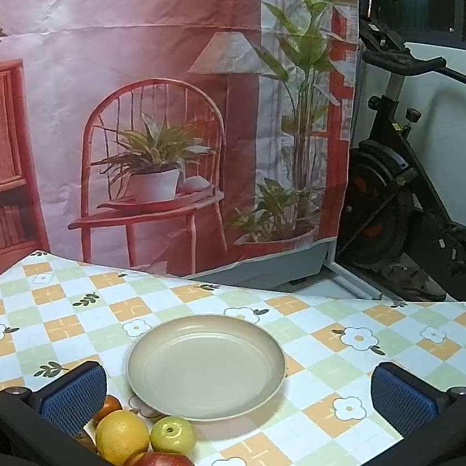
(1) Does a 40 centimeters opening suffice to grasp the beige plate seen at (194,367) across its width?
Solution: Yes.
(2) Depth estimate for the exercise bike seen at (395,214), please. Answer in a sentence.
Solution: The z-distance from the camera to the exercise bike seen at (395,214) is 141.6 centimeters.
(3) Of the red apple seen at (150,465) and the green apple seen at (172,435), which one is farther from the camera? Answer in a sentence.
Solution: Measured from the camera, the farther of the green apple seen at (172,435) and the red apple seen at (150,465) is the green apple.
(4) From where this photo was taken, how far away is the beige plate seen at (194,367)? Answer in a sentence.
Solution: The depth of the beige plate seen at (194,367) is 52.5 centimeters.
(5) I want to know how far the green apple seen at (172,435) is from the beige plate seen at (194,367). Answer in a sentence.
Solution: The distance from the green apple seen at (172,435) to the beige plate seen at (194,367) is 14.5 centimeters.
